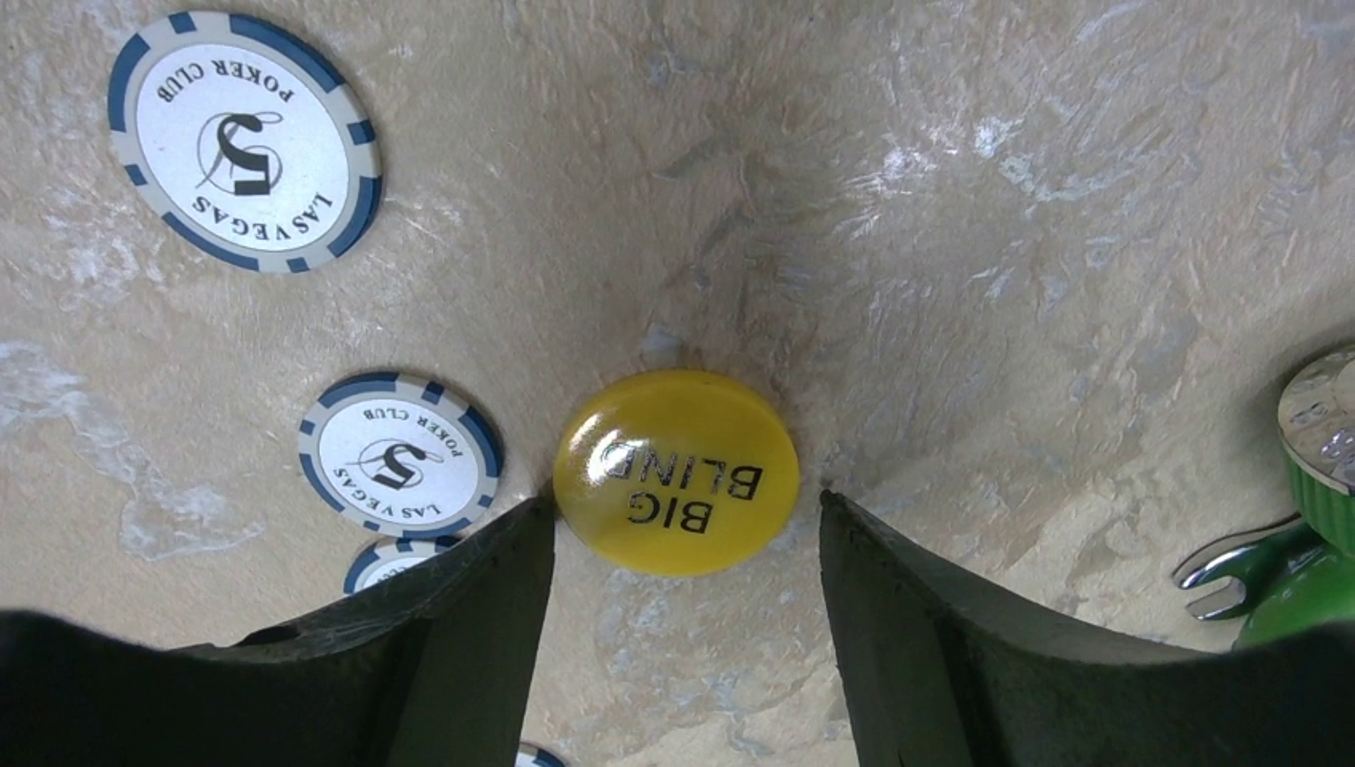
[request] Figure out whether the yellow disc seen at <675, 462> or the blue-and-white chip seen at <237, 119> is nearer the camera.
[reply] blue-and-white chip
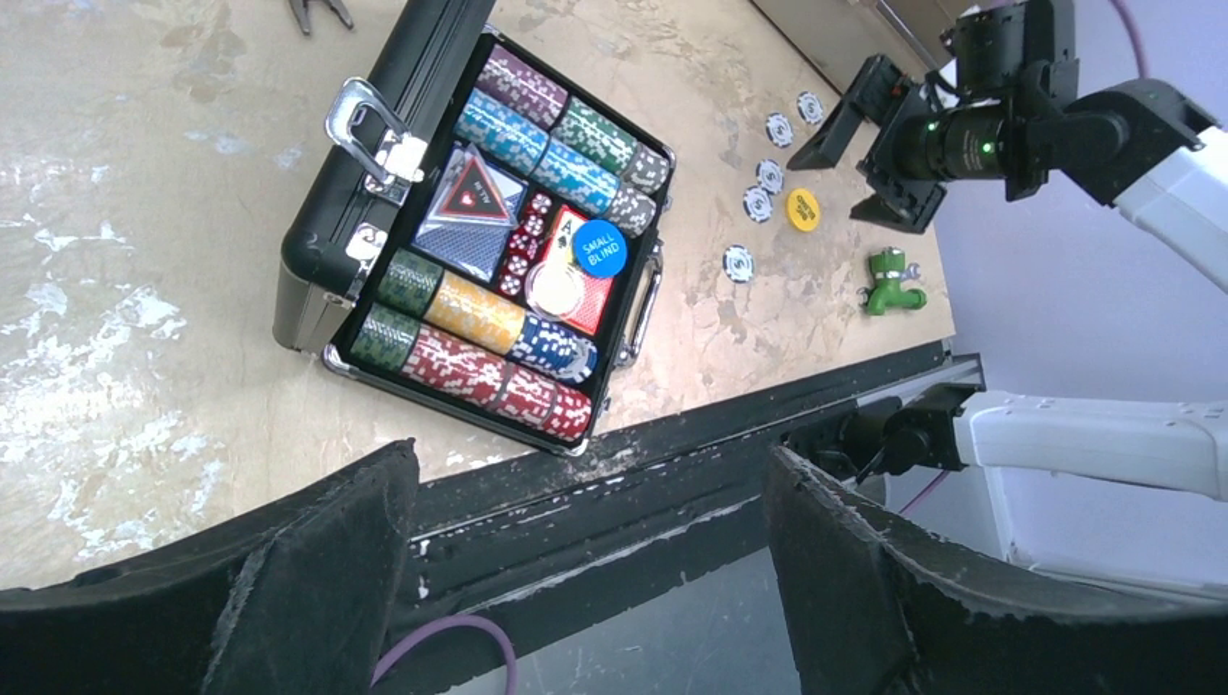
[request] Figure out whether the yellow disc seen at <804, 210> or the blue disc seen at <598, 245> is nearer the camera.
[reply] blue disc
